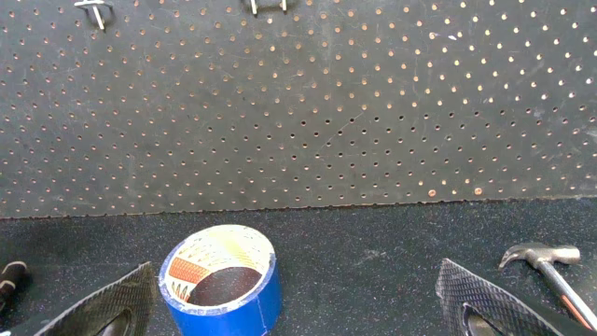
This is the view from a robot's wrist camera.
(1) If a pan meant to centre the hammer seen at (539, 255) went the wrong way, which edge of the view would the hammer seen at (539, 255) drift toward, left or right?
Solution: right
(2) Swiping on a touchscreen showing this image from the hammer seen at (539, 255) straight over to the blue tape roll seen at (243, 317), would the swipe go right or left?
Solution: left
